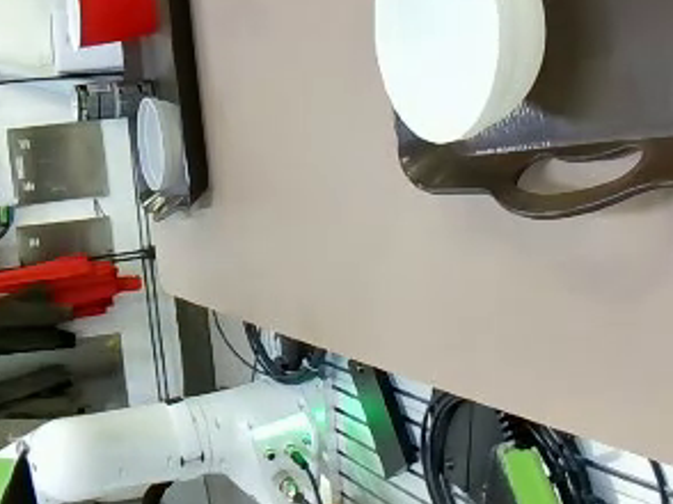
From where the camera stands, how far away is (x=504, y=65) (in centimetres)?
36.0

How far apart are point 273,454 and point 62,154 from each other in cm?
357.1

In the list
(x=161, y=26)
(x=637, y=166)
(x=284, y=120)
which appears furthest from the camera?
(x=161, y=26)

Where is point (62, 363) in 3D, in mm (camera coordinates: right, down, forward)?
(-1473, 607, 4304)

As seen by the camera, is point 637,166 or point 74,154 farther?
point 74,154

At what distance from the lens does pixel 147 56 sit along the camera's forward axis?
1078 mm

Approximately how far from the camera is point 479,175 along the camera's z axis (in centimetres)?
44.7

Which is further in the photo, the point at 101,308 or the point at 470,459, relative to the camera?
the point at 101,308

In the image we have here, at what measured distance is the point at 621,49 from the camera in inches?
14.12

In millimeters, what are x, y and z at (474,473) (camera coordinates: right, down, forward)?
(134, 208, 764)

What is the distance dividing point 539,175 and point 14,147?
419.9 centimetres

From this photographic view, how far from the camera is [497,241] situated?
0.472 metres

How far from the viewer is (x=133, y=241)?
14.688 ft

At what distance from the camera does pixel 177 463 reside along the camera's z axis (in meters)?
1.057

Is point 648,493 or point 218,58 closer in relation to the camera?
point 648,493

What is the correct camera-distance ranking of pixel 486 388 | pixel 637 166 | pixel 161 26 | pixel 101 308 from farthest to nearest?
pixel 101 308 → pixel 161 26 → pixel 486 388 → pixel 637 166

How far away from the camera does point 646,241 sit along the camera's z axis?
0.367 metres

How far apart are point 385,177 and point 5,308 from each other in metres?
3.795

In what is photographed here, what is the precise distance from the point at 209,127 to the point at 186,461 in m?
0.441

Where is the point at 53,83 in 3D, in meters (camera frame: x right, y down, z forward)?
(-1.524, -0.919, 4.267)

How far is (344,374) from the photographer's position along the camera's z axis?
1.020 m

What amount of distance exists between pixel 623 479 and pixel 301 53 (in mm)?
431

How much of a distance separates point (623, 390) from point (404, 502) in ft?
1.891
